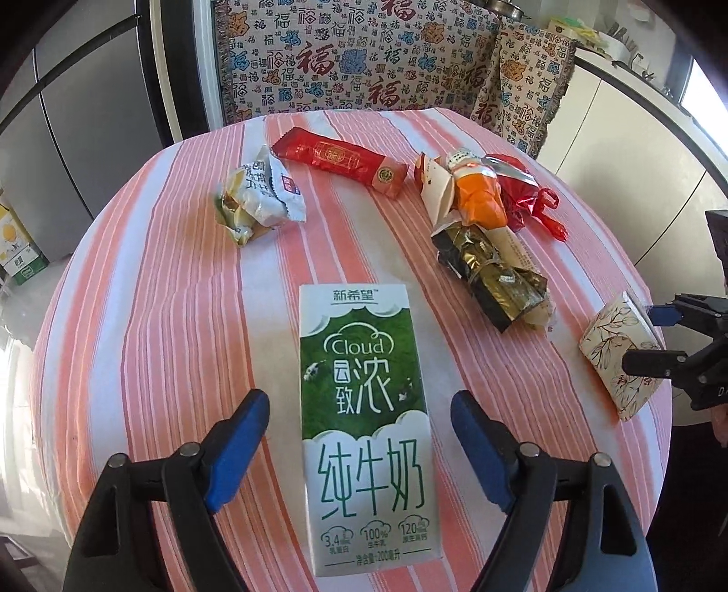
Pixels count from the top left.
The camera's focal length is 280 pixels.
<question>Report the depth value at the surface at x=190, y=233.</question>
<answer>Maybe 18.1 cm.</answer>
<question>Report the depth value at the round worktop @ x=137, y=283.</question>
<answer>Maybe 15.3 cm.</answer>
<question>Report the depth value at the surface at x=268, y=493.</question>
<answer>Maybe 10.6 cm.</answer>
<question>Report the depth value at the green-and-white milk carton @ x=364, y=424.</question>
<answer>Maybe 9.4 cm.</answer>
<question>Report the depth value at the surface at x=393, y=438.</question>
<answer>Maybe 9.2 cm.</answer>
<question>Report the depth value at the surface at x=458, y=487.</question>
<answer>Maybe 11.5 cm.</answer>
